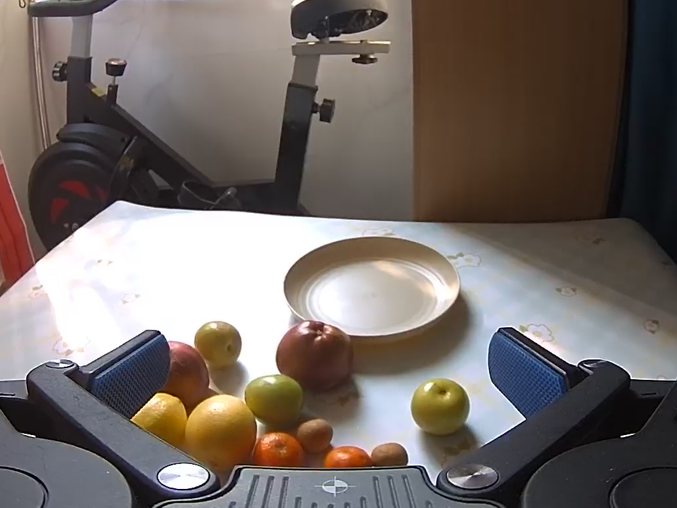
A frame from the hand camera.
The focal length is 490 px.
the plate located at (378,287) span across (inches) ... 7.7
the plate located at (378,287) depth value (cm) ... 56.0
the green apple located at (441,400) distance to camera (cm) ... 35.2
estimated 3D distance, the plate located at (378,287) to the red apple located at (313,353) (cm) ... 17.3
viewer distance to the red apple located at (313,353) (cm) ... 40.7
